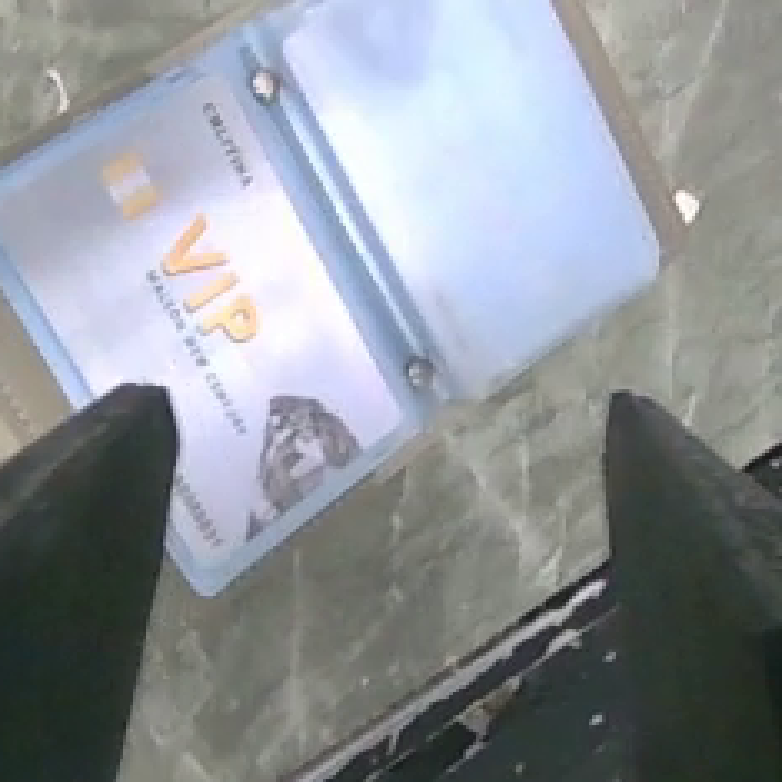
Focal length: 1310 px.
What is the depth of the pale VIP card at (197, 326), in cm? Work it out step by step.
True size ≈ 9.0 cm
Endpoints: (99, 128), (295, 521)
Size in pixels = √((295 - 99)² + (521 - 128)²) = 439 px
Depth = focal length · true size / size in pixels = 1310 · 9.0 / 439 = 26.9 cm
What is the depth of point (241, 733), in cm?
28.1
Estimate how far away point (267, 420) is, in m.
0.268
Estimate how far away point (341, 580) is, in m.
0.291
